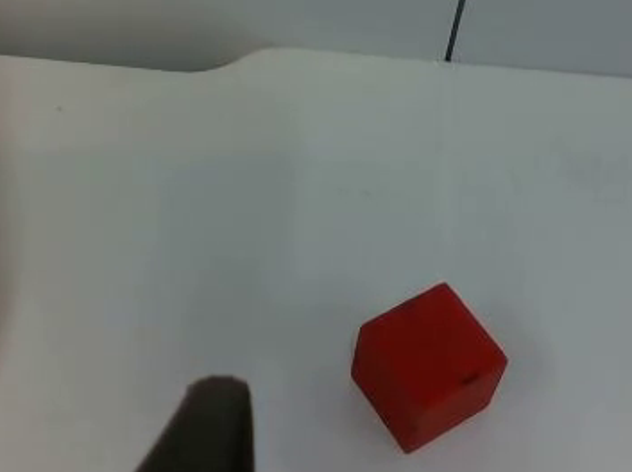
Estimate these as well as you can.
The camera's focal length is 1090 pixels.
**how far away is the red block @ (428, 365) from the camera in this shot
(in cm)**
49.9 centimetres

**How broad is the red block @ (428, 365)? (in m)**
0.068 metres

